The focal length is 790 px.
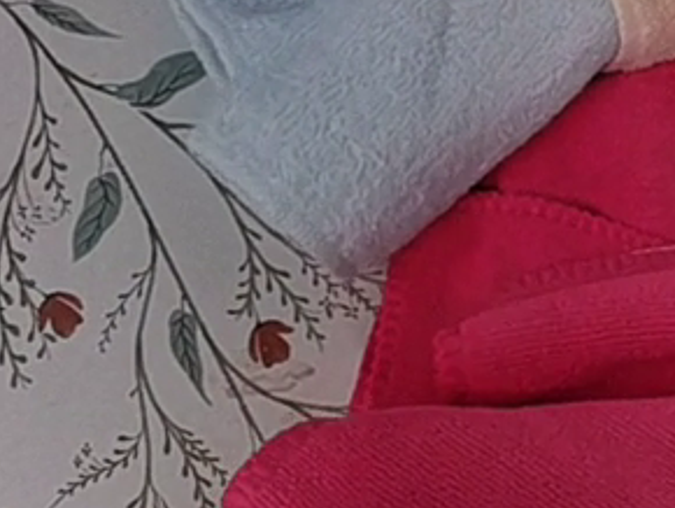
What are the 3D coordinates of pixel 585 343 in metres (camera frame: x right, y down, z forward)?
(0.046, 0.017, 0.144)

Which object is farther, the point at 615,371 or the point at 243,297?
the point at 243,297

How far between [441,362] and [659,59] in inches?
4.01

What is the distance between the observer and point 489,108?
167 mm

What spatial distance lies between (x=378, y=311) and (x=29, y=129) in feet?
0.334

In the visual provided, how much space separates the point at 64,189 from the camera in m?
0.194

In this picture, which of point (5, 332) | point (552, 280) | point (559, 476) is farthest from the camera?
point (5, 332)

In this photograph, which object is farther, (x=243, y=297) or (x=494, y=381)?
(x=243, y=297)

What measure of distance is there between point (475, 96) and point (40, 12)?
0.121 metres

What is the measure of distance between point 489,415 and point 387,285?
6.1 centimetres

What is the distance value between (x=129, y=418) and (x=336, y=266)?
67mm

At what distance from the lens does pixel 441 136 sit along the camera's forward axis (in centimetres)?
16.4

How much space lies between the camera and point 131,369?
0.621 ft

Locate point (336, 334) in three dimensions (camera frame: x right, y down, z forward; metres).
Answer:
(0.000, 0.020, 0.195)

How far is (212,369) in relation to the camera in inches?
7.51

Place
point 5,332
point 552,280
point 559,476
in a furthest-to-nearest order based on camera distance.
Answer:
1. point 5,332
2. point 552,280
3. point 559,476

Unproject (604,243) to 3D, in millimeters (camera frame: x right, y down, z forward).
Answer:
(61, -2, 175)

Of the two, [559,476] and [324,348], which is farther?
[324,348]

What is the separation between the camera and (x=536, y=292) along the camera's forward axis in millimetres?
154

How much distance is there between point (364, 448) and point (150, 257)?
0.085 metres

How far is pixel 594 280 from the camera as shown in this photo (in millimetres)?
150

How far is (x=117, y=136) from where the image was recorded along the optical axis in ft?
0.648

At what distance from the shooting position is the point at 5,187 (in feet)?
0.634
